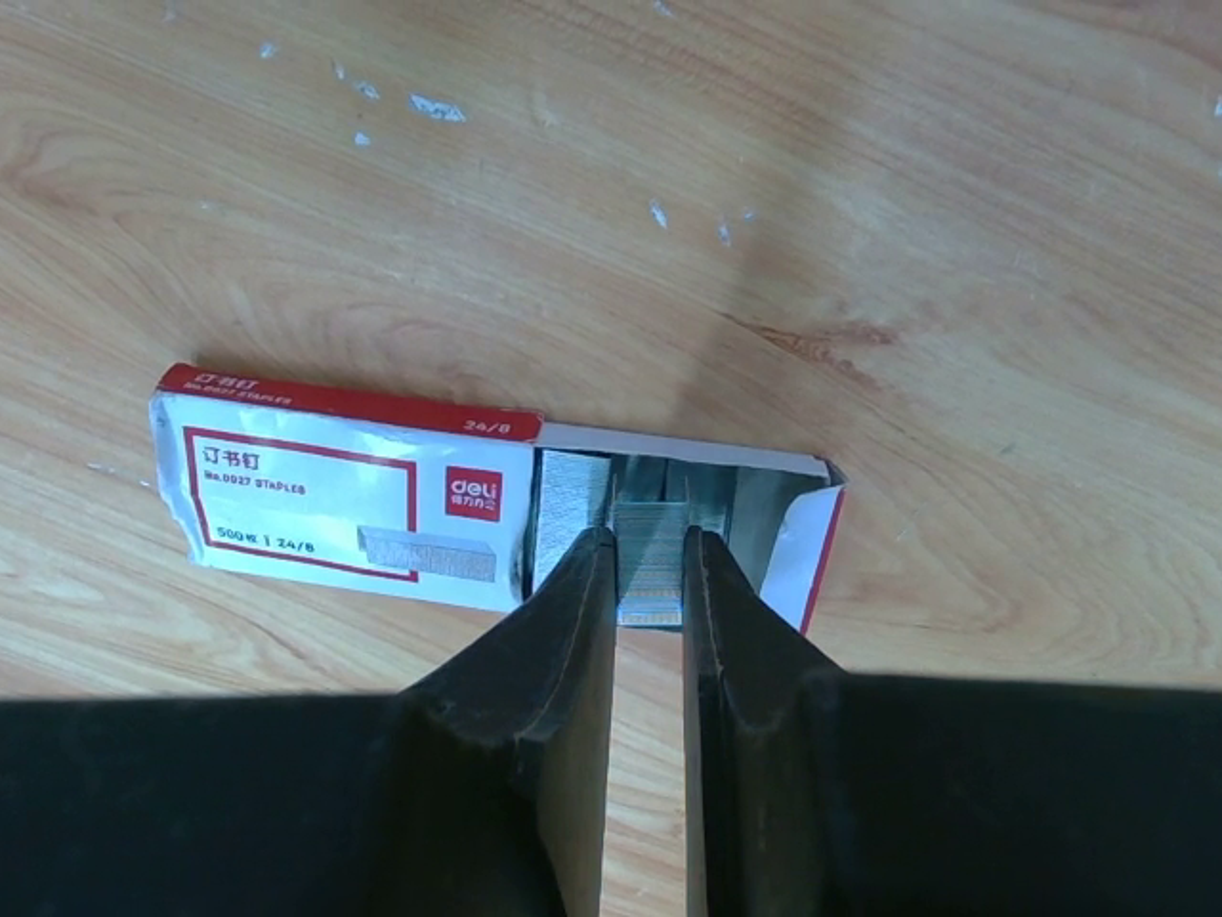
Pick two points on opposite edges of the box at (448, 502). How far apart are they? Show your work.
True span ≈ 12.1 cm
Endpoints: (160, 464), (828, 553)
Span in the image = √((828 − 160)² + (553 − 464)²) = 674 px
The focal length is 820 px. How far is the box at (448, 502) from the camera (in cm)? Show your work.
Distance from the camera = focal length × true span / span in the image = 820 × 12.1 / 674 = 14.7 cm
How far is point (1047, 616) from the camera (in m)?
0.162
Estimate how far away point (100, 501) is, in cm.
17.0
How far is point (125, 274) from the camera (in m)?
0.144
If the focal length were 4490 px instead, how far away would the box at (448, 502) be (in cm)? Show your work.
Distance from the camera = focal length × true span / span in the image = 4490 × 12.1 / 674 = 80.6 cm
